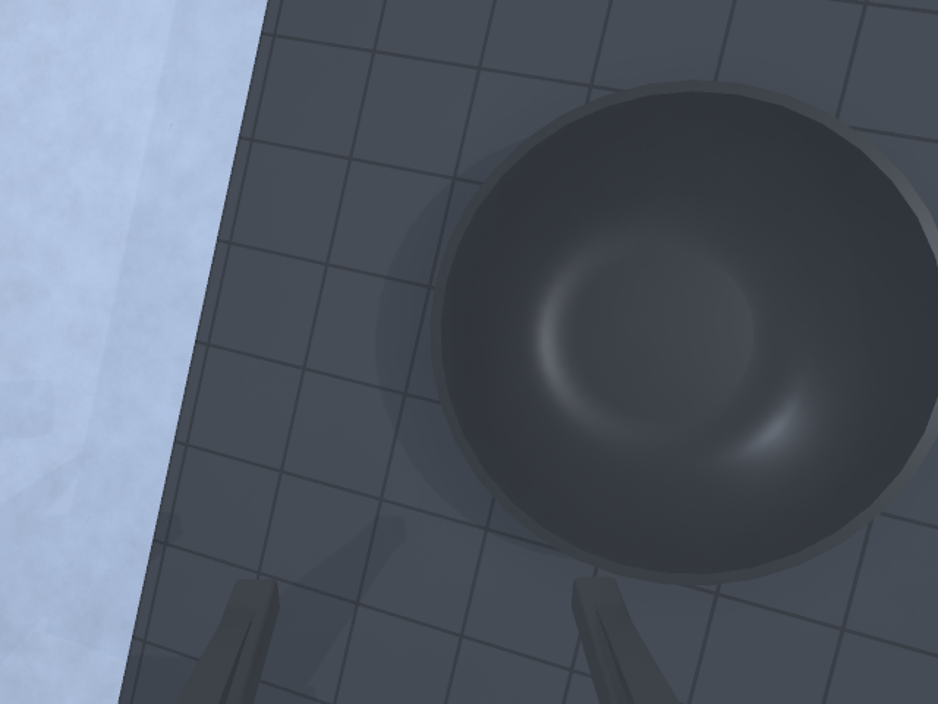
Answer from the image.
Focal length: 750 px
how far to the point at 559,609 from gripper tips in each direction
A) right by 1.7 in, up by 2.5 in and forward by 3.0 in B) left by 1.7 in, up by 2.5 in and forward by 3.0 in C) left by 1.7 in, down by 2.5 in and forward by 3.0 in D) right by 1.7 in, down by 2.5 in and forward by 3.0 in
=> D
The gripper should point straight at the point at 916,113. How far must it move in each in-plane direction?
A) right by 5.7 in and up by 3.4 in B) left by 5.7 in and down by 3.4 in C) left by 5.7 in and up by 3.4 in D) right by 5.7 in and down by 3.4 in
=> A
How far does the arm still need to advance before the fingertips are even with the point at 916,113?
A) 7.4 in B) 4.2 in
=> B
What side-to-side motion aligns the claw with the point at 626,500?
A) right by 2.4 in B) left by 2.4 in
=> A
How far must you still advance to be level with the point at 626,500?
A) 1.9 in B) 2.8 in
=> B
